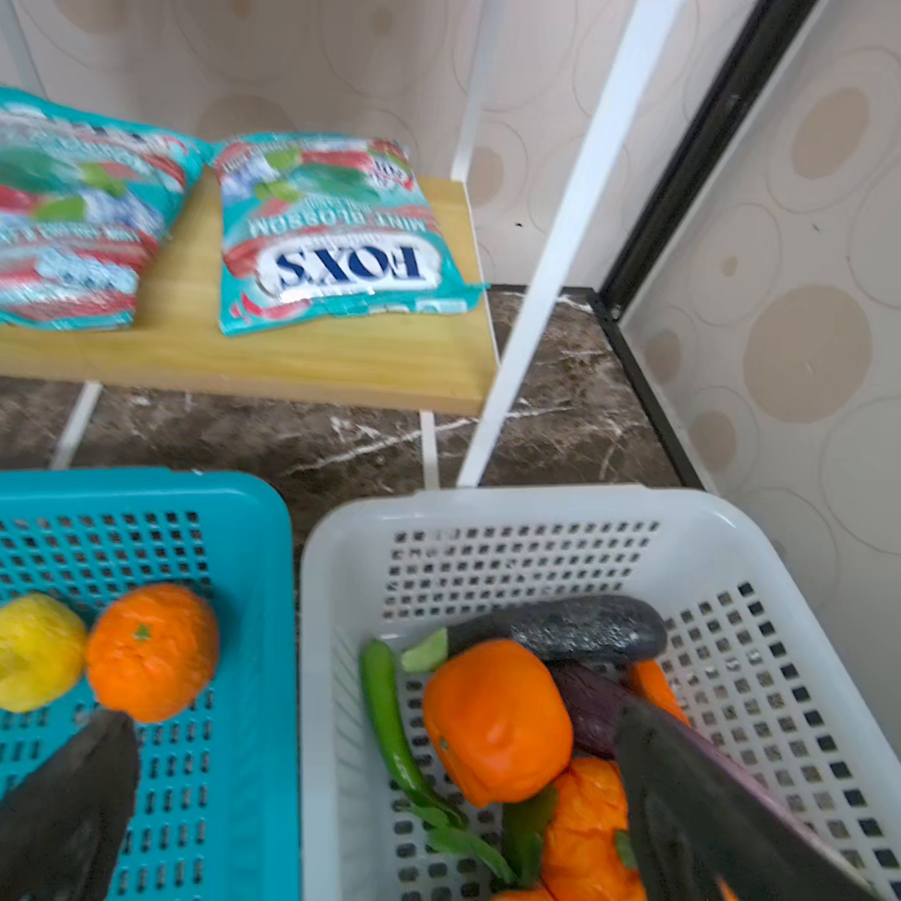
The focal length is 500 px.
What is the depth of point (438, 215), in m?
0.33
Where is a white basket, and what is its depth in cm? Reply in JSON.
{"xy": [429, 558], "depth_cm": 29.3}
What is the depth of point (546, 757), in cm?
24.7
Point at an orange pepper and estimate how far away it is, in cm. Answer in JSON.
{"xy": [494, 715], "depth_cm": 24.8}
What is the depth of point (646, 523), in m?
0.30
